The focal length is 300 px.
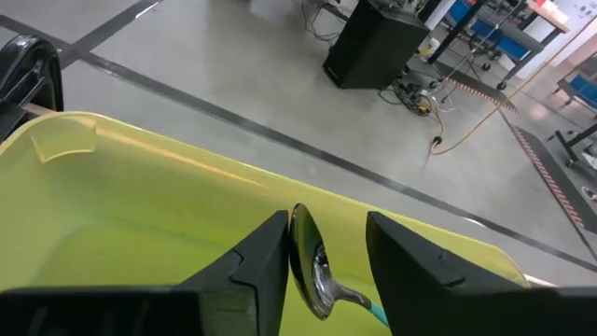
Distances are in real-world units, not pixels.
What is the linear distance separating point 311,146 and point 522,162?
96.36 inches

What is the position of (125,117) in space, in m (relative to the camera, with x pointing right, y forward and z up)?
(-0.716, 1.223, 0.219)

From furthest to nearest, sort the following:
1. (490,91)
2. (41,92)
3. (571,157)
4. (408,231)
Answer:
(490,91), (571,157), (41,92), (408,231)

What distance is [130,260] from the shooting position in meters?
0.147

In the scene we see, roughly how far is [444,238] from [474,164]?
8.555 ft

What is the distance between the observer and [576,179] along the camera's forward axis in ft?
10.716

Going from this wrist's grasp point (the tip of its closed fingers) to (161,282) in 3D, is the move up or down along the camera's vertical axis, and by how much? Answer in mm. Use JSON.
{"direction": "down", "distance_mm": 35}

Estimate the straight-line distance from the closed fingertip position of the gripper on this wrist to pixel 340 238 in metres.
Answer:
0.064

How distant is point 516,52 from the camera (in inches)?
145.89

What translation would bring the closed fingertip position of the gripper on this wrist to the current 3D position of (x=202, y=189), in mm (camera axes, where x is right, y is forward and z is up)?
(-57, 33, 10)

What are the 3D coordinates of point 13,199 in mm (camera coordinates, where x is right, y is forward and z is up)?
(-111, 116, -11)

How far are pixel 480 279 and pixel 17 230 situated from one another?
0.538 feet

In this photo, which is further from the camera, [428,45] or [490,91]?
[490,91]

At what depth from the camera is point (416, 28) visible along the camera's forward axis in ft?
6.830

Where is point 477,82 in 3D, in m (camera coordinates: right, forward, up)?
(2.293, 3.909, 1.149)

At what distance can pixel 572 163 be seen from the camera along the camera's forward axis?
3536mm

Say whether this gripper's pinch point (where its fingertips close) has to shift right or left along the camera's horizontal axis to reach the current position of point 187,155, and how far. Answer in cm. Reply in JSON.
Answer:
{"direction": "left", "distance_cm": 6.1}

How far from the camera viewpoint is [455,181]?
7.011 ft

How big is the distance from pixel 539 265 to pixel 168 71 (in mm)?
2502

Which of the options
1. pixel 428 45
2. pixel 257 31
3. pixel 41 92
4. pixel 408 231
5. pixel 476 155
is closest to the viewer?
pixel 408 231

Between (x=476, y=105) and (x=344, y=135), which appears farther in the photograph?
(x=476, y=105)

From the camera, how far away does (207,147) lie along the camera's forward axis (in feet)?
4.334

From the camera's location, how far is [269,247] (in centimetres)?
7.5

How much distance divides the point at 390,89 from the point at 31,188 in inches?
107.92

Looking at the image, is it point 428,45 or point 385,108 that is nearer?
point 385,108

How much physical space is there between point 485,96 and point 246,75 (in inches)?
127.95

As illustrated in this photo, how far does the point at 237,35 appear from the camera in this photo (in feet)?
6.671
